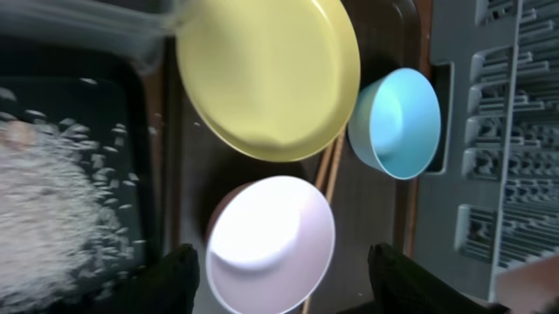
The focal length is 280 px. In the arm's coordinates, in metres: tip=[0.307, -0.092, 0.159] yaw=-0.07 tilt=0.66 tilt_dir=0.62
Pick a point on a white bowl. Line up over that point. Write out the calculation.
White bowl: at (272, 232)
Where the gripper would land: (179, 188)
Offset right in the picture ~ 0.087 m
Offset up in the picture ~ -0.050 m
Picture right, in the arm's axes = (cos(yaw), sin(yaw)) = (cos(-0.07), sin(-0.07)) = (0.998, -0.070)
Picture up, in the arm's axes = (-sin(yaw), cos(yaw)) = (0.070, 0.998)
Move = offset right * picture right + offset up * picture up = 0.087 * (0.998, -0.070) + (-0.050) * (0.070, 0.998) = (0.083, -0.056) m
New position = tip + move = (0.307, -0.092) + (0.083, -0.056) = (0.390, -0.148) m
Length of the move = sqrt(0.083**2 + (-0.056)**2) = 0.100 m
Lined up already (within 0.02 m)? 0.100 >= 0.02, so no
